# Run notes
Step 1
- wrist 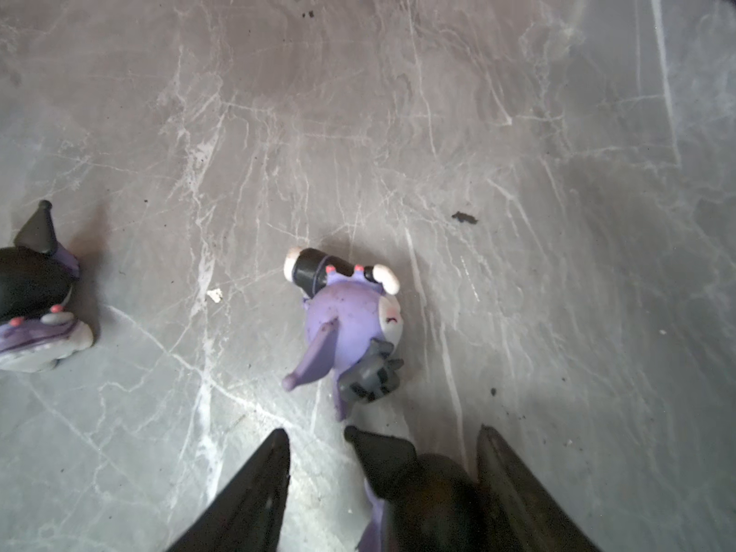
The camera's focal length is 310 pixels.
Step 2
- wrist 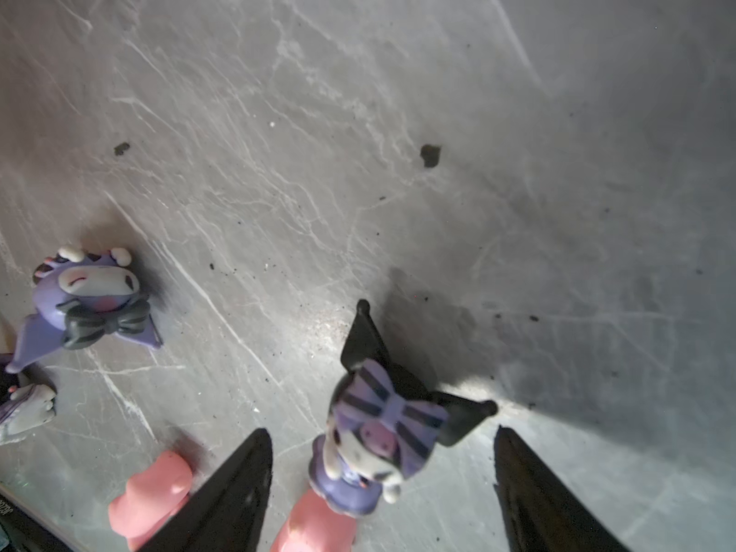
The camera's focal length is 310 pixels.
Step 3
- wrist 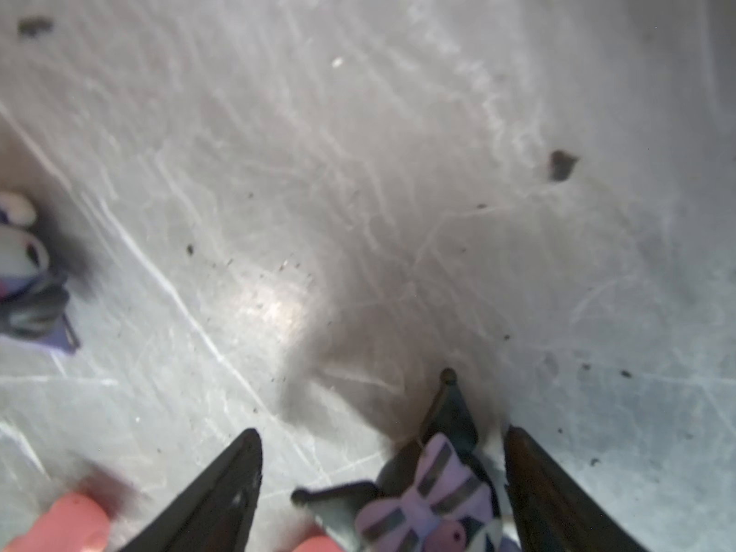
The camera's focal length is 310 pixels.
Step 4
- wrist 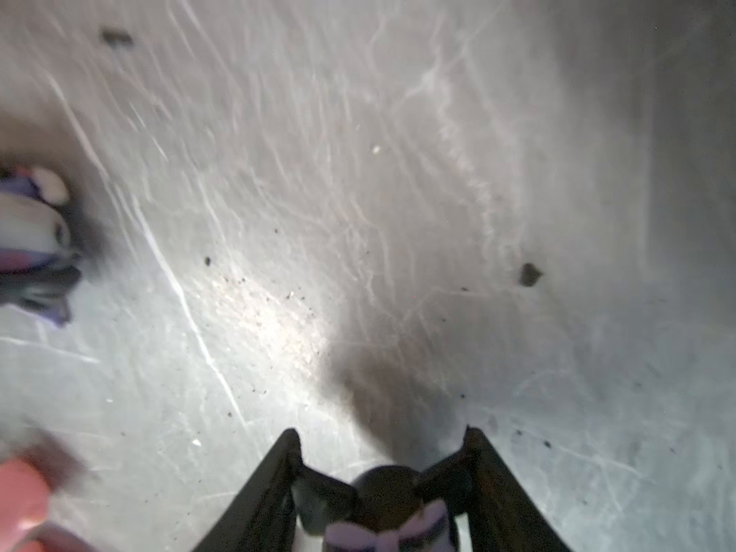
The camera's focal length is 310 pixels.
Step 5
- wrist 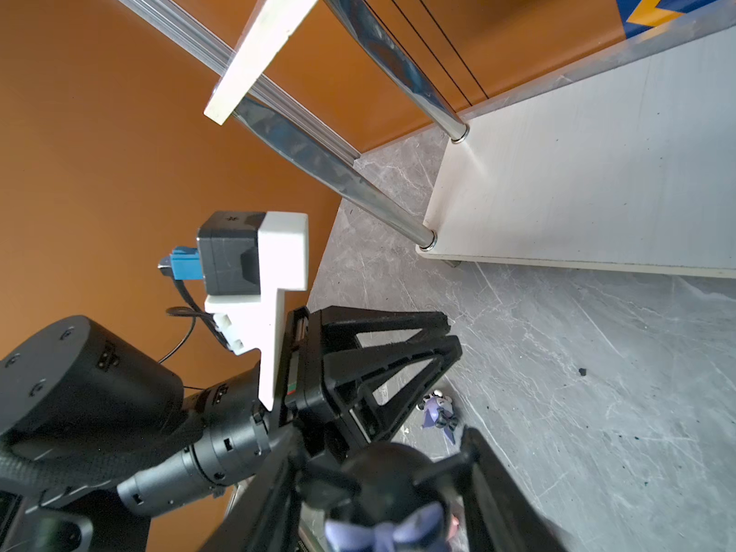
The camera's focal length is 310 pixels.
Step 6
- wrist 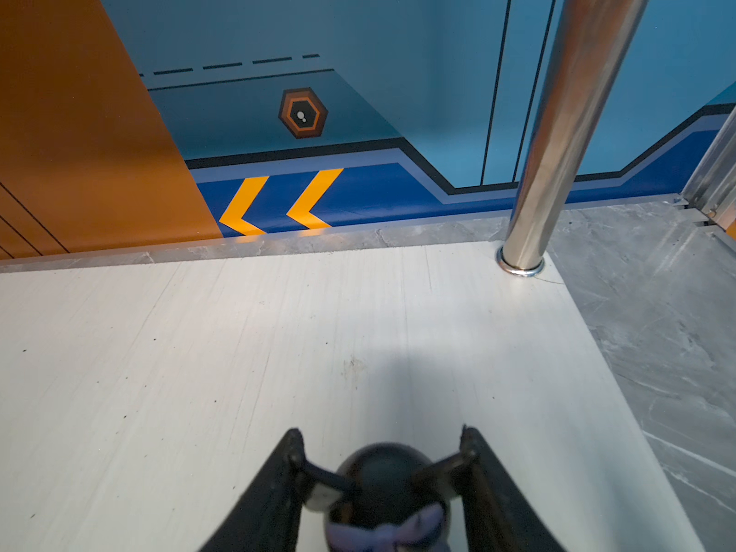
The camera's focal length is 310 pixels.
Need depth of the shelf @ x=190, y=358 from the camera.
18.4 cm
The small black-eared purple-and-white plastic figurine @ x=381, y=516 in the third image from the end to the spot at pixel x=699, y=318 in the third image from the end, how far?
11.3 cm
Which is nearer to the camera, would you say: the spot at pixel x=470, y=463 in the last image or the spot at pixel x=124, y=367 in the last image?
the spot at pixel x=470, y=463 in the last image
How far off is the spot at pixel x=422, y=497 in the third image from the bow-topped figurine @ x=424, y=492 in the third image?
0.1 cm
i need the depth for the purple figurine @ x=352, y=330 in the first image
9.7 cm
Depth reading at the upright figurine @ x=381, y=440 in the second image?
8.7 cm
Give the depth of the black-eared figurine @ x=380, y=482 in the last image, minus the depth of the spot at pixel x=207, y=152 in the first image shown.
-7.3 cm
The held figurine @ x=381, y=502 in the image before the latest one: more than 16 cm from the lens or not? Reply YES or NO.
NO
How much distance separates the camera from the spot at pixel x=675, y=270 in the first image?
11.4 cm
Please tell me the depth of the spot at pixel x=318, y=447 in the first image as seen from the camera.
12.6 cm
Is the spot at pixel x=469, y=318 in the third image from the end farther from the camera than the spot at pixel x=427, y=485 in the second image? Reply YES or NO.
NO
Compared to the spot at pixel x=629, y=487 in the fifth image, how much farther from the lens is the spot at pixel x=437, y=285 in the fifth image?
22.3 cm
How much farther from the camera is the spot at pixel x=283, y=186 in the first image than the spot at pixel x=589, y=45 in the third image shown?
8.2 cm
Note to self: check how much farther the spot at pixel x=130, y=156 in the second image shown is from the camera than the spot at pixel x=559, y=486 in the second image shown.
7.8 cm
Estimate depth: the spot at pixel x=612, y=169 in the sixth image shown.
34.5 cm
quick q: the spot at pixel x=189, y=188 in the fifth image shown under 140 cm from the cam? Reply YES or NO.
YES
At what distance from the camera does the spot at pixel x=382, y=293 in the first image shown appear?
10.9 cm
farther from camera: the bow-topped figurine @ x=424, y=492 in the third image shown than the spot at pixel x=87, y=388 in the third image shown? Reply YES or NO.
NO
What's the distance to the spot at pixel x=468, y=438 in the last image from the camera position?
8.3 cm
